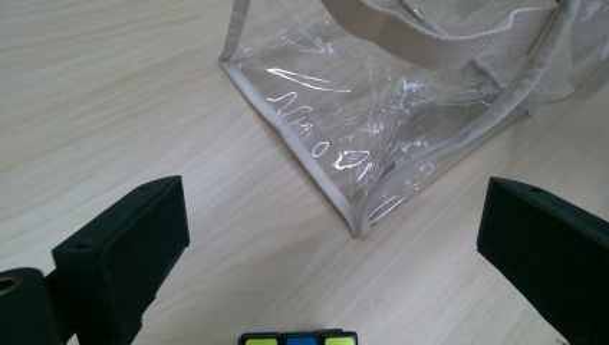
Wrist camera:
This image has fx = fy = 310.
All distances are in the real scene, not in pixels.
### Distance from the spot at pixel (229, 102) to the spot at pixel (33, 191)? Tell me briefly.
Best guess: 0.151 meters.

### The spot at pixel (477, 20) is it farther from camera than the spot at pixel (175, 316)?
Yes.

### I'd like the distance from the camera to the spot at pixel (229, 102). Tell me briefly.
Looks like 0.269 meters.

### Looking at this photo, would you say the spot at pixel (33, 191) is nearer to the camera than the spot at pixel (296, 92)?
Yes.

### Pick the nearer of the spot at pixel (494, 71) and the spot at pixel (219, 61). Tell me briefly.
The spot at pixel (219, 61) is in front.

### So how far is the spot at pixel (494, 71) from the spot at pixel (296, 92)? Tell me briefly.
0.237 meters

